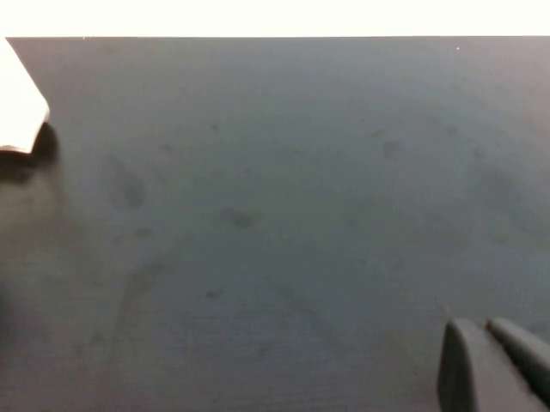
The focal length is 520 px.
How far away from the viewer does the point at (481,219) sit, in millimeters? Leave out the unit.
363
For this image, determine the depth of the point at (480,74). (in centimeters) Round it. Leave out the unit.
52
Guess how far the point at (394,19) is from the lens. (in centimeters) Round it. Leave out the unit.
59
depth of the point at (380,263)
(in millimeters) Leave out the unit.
326
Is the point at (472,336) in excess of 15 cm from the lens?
nope
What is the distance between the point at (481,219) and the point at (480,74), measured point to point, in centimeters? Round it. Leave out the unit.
23
